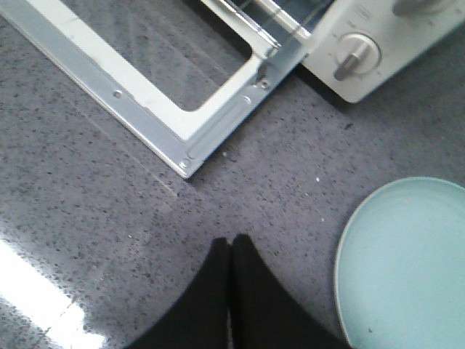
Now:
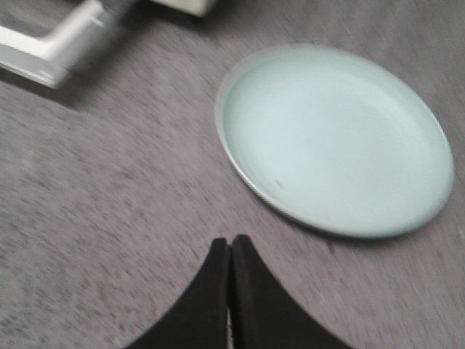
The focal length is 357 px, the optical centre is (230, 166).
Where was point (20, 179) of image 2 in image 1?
[131, 269]
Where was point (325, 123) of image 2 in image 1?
[432, 266]
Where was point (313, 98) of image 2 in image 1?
[429, 228]
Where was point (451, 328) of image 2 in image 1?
out of view
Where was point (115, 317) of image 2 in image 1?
out of view
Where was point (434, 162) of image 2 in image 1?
out of view
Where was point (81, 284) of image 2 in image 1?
out of view
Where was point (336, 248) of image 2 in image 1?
out of view
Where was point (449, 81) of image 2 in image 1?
out of view
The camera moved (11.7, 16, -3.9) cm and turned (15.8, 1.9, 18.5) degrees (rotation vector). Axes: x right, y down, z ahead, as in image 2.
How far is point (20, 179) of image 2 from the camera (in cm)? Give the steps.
In image 1: (131, 269)
Lens distortion: small
Corrected for the turn = (131, 269) rotated by (-15.8, -1.9, -18.5) degrees = (164, 422)
Shift in y = 422 − 179 = 243 px
Pixels from centre = 422 − 166 = 256 px
Depth = (focal length × move down − pixels from centre × move ahead) / shift = (357 × 16 − 256 × (-3.9)) / 243 = (5712 − (-998.4)) / 243 = 6710.4 / 243 = 27.6 cm
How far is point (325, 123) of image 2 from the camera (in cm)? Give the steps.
In image 1: (432, 266)
Lens distortion: small
Corrected for the turn = (432, 266) rotated by (-15.8, -1.9, -18.5) degrees = (474, 301)
Shift in y = 301 − 123 = 178 px
Pixels from centre = 301 − 166 = 135 px
Depth = (focal length × move down − pixels from centre × move ahead) / shift = (357 × 16 − 135 × (-3.9)) / 178 = (5712 − (-526.5)) / 178 = 6238.5 / 178 = 35.0 cm
